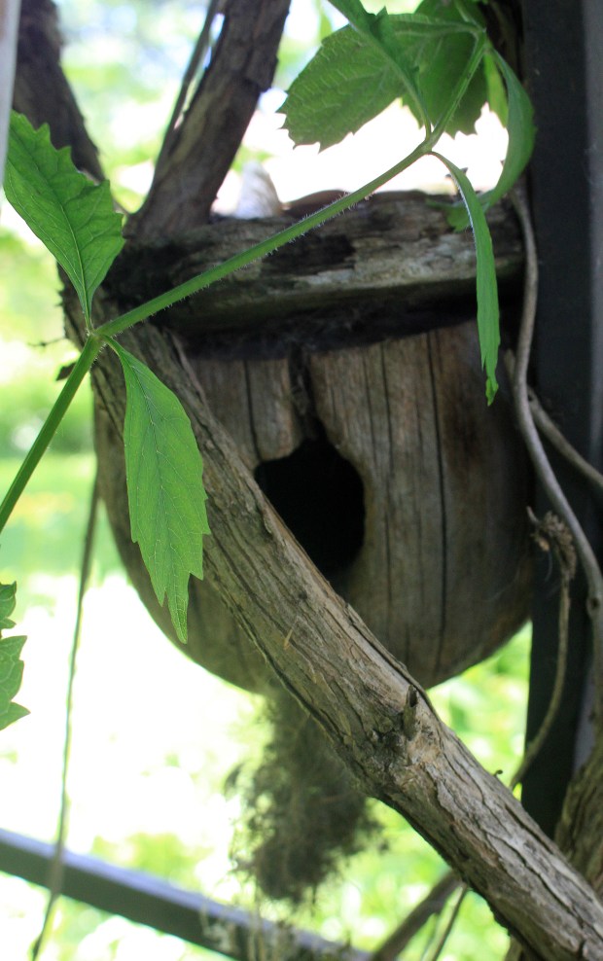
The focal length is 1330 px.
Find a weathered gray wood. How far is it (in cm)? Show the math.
Pixel: (324, 271)
Edges: (114, 289), (519, 257)
Size in the image = sqrt((519 - 114)^2 + (289 - 257)^2) = 406 px
Real size: about 16.0 cm
Depth = focal length * real size / size in the image = 1330 * 16.0 / 406 = 52.4 cm
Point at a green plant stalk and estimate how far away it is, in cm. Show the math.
Pixel: (301, 224)
Edges: (99, 335), (484, 49)
Size in the image = sqrt((484 - 99)^2 + (335 - 49)^2) = 480 px
Real size: about 14.5 cm
Depth = focal length * real size / size in the image = 1330 * 14.5 / 480 = 40.2 cm
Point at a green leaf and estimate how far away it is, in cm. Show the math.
Pixel: (163, 487)
Edges: (123, 347), (184, 639)
Size in the image = sqrt((184 - 123)^2 + (639 - 347)^2) = 298 px
Real size: about 9.4 cm
Depth = focal length * real size / size in the image = 1330 * 9.4 / 298 = 42.0 cm
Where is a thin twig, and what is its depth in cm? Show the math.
Pixel: (567, 569)
Edges: (513, 789), (561, 522)
Size in the image = sqrt((561 - 513)^2 + (789 - 522)^2) = 271 px
Real size: about 10.9 cm
Depth = focal length * real size / size in the image = 1330 * 10.9 / 271 = 53.5 cm
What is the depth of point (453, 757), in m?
0.471
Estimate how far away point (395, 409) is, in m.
0.542
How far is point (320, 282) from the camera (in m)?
0.521
